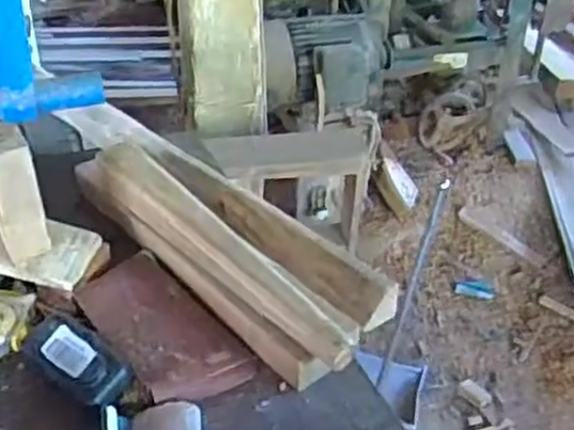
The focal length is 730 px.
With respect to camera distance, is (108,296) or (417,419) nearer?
(108,296)

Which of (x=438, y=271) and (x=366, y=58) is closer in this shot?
(x=366, y=58)

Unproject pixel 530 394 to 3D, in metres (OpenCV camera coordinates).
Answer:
(0.561, 0.411, 1.710)

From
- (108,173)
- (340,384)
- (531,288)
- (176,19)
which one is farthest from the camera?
(531,288)

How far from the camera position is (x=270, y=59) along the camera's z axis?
1727 millimetres

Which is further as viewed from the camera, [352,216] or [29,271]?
[352,216]

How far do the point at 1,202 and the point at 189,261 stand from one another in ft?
0.59

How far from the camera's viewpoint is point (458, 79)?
2389 mm

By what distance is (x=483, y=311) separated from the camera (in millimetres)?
1933

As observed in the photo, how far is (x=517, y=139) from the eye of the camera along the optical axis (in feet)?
8.10

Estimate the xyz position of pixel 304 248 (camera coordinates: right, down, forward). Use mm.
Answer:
(17, 33, 748)

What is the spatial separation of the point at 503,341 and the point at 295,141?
2.360 ft

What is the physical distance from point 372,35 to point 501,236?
0.75 m

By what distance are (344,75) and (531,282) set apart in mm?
806

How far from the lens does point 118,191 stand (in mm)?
780

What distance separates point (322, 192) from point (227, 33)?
1.741 ft

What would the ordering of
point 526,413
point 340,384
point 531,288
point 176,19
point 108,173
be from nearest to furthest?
point 340,384, point 108,173, point 176,19, point 526,413, point 531,288

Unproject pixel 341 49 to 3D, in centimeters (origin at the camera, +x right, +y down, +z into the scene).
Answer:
(12.7, -38.8, 169.5)

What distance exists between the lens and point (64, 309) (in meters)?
0.69

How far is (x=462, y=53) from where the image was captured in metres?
2.15

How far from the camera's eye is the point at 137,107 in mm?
2547

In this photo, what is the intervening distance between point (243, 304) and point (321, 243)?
0.378 ft

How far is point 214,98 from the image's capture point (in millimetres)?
1505
